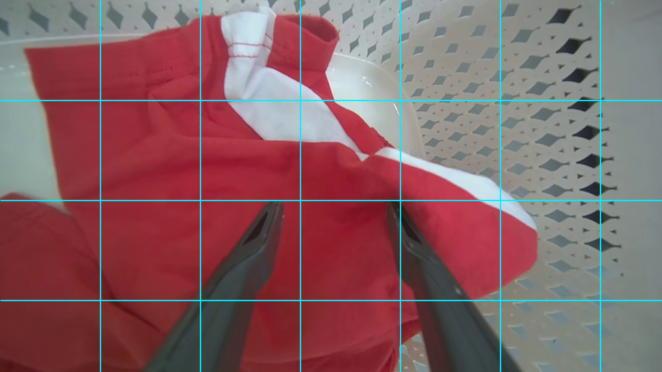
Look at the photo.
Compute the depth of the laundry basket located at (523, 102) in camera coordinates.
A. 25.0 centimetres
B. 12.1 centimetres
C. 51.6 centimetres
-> B. 12.1 centimetres
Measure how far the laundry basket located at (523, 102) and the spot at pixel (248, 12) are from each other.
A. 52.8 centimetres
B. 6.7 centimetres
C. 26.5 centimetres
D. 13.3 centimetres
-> D. 13.3 centimetres
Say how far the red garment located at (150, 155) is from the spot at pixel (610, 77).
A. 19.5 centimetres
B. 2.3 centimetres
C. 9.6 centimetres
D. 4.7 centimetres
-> A. 19.5 centimetres
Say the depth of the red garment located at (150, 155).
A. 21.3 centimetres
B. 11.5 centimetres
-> B. 11.5 centimetres
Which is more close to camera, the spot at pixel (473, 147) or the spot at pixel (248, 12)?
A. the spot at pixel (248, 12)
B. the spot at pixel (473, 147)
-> A. the spot at pixel (248, 12)
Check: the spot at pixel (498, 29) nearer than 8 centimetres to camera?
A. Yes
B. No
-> B. No
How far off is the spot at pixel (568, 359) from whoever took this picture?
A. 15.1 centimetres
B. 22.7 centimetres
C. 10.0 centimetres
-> C. 10.0 centimetres
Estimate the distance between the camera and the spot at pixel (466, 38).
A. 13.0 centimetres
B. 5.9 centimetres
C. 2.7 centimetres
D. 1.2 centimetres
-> A. 13.0 centimetres
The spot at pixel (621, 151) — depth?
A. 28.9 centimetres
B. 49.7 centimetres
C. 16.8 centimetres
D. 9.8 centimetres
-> D. 9.8 centimetres
